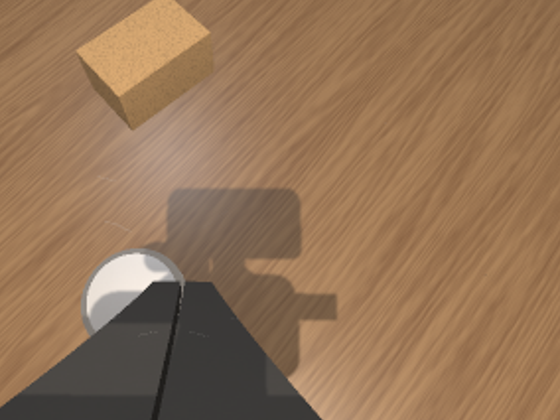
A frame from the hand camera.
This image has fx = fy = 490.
1. Project the fingertip-to-box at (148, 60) vector onto the approach axis: how long is it? Measure in centimeters. Answer in JSON.
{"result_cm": 30.2}
2. lateral offset of the box from the gripper fingers? Measure in centimeters. Answer in JSON. Positive means right.
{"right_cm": -5.2}
3. Say how far the tool tip is from the point at (411, 221). Measure in centimeters. Answer in JSON.
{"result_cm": 31.3}
